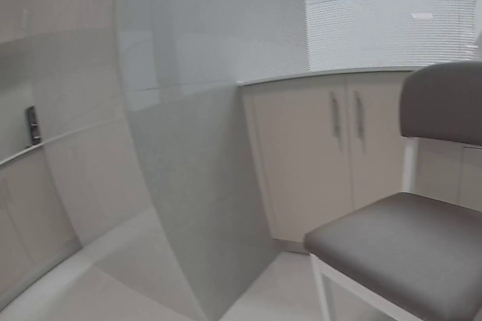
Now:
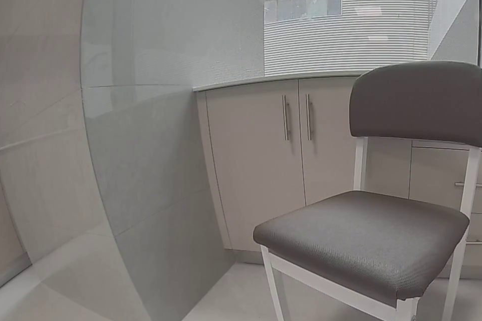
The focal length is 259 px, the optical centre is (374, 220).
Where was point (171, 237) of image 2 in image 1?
[221, 231]
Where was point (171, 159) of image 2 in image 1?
[219, 156]
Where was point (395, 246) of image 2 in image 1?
[446, 268]
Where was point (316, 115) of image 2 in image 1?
[365, 112]
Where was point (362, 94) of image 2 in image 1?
[413, 95]
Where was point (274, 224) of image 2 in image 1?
[324, 233]
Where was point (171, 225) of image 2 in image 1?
[221, 220]
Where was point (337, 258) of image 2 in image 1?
[388, 279]
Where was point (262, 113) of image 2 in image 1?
[309, 110]
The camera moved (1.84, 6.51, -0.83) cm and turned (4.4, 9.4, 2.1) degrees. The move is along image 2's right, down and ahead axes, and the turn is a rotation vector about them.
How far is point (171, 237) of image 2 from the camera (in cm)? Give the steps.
Same point in image 1: (221, 231)
Lens distortion: too large to triangulate
Depth by eye ≈ 74.5 cm
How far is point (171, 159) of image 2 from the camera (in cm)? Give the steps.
Same point in image 1: (219, 156)
Lens distortion: too large to triangulate
Depth by eye ≈ 71.9 cm
